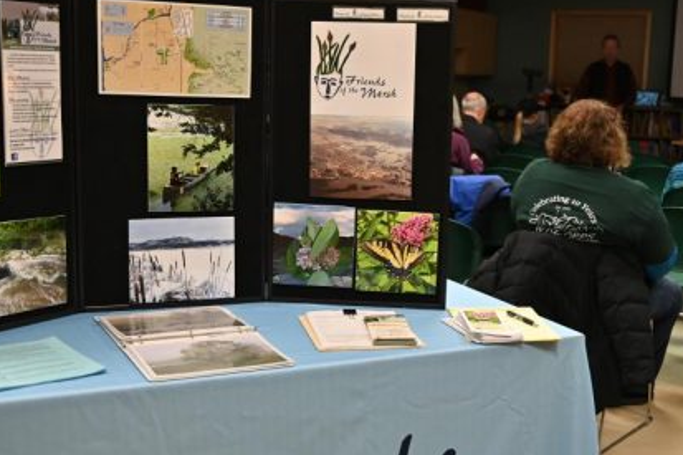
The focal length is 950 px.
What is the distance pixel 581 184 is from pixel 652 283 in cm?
52

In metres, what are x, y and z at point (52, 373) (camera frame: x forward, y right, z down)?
(1.68, -0.49, 0.25)

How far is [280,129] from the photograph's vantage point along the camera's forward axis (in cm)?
209

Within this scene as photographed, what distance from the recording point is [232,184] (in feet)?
6.79

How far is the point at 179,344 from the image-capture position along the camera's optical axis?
1852 mm

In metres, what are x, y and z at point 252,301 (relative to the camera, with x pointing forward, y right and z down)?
(2.17, -0.20, 0.17)

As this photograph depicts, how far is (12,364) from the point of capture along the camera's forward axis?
5.62 ft

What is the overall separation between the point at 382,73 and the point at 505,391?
2.39ft

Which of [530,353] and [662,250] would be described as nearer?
[530,353]

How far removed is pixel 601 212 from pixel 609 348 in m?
0.42

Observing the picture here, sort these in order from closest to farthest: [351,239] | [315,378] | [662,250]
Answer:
1. [315,378]
2. [351,239]
3. [662,250]

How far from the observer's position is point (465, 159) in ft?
16.5

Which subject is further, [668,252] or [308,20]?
[668,252]

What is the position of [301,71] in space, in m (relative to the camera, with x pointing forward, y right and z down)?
(2.07, -0.08, -0.33)

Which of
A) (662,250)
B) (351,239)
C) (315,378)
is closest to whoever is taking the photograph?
(315,378)

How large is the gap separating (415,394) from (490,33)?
35.6 feet

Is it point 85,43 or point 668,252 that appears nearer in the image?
point 85,43

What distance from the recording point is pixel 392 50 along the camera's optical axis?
205 centimetres

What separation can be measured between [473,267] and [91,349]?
2.38 meters

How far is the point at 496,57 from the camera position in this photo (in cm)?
1246

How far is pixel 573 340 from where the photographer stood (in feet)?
6.72

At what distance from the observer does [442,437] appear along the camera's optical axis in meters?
1.95

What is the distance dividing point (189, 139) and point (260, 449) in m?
0.66
